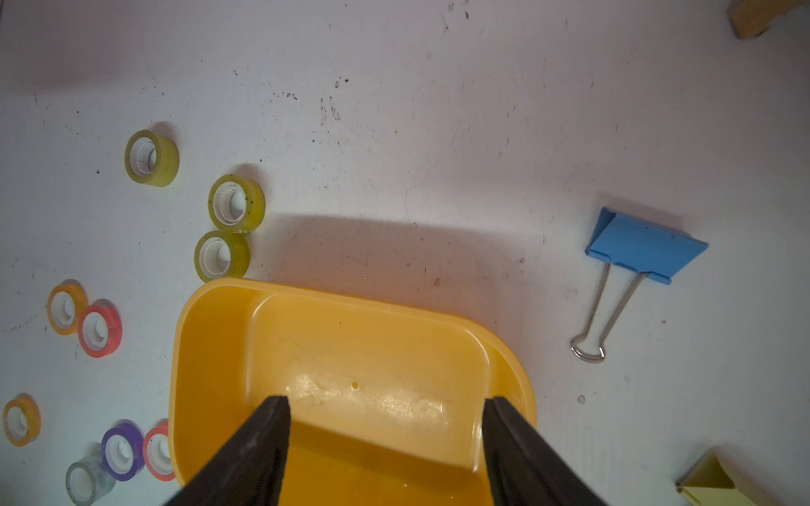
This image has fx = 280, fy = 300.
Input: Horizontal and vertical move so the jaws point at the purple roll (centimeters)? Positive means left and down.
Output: [29.6, 22.1]
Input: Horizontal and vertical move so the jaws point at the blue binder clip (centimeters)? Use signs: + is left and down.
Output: [-16.2, -0.9]
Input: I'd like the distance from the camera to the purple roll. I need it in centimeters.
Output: 30.7
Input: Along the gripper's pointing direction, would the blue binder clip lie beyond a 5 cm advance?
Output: Yep
